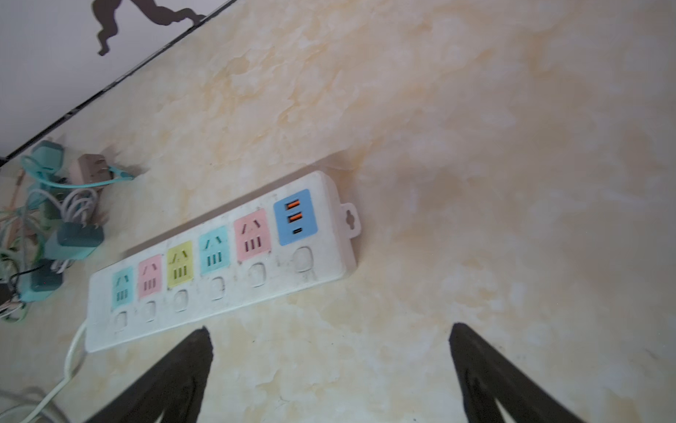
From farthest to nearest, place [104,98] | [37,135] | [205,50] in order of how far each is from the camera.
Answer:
[37,135] > [104,98] > [205,50]

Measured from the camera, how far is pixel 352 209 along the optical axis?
20.6 centimetres

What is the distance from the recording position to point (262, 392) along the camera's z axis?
8.20 inches

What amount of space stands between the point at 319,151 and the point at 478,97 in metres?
0.133

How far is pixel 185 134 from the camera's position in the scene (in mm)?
304

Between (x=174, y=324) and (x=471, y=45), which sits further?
(x=174, y=324)

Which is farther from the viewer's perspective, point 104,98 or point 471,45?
point 104,98

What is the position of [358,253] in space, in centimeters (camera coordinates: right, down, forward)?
(1.5, 3.0, 20.0)

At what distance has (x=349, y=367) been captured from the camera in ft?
0.612

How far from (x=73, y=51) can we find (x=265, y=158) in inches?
16.87

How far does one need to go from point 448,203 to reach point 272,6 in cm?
29.7

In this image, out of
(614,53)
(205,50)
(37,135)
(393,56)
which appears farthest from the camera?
(37,135)

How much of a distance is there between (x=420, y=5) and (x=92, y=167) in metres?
0.442

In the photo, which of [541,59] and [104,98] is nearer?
[541,59]

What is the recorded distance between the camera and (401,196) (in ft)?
0.637

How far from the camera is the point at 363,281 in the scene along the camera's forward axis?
194mm

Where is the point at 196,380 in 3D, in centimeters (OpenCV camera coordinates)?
(-4.9, 5.4, 8.6)

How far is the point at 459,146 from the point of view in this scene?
0.605ft

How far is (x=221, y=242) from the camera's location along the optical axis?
214mm

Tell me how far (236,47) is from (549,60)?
31.7 centimetres

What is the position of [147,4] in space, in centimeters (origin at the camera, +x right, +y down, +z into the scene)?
(-28.1, -28.5, 33.8)

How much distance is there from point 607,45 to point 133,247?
478mm

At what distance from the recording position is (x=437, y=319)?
17.2 cm
